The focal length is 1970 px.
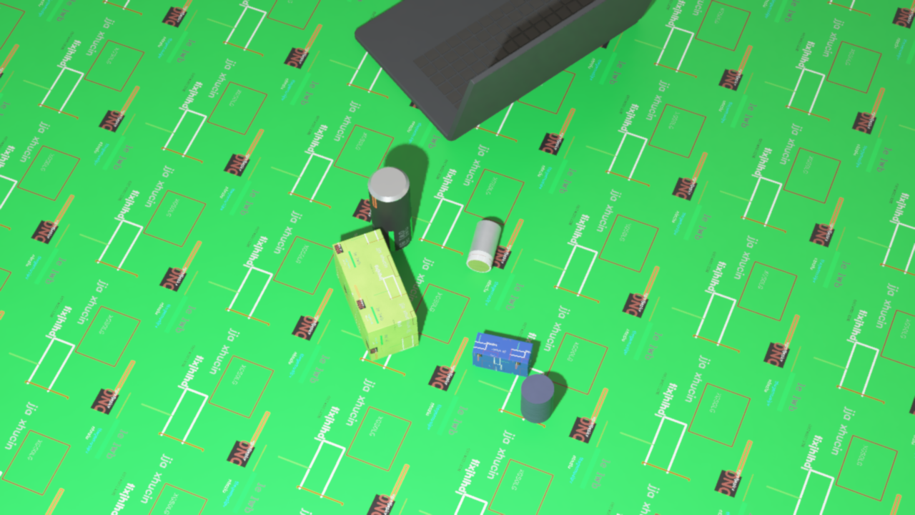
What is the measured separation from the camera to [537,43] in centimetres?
251.7

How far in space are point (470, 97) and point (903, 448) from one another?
0.70 meters

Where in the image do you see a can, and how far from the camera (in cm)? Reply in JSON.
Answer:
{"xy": [391, 207], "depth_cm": 250.7}

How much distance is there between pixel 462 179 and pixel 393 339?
281mm

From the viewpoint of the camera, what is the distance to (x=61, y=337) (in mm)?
2554

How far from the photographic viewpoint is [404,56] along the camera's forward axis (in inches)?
108.35

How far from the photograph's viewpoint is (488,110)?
8.759ft

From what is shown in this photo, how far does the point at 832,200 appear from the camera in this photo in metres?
2.64

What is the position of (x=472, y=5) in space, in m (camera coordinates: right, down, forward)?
(0.022, -0.358, 2.795)

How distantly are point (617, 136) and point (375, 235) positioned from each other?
0.39 metres

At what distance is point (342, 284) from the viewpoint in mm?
2569

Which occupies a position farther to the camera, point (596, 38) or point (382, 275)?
point (596, 38)

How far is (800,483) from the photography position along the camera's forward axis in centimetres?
243.3

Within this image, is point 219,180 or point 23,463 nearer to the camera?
point 23,463

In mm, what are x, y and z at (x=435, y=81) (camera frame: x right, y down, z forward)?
(-30, -245, 2729)

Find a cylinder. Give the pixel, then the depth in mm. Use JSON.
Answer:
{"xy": [537, 398], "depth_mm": 2434}

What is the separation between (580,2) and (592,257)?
411mm

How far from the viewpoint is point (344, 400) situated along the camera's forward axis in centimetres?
250.2
